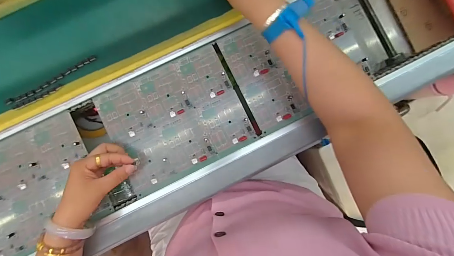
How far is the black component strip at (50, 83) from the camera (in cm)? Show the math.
Edge pixels: (6, 105), (97, 58)
Actual size: about 16.2 cm
Size in pixels = sqrt((97 - 6)^2 + (105 - 58)^2) = 102 px
Focal length: about 240 px
Distance from the camera = focal length * actual size / size in pixels = 240 * 16.2 / 102 = 38.1 cm
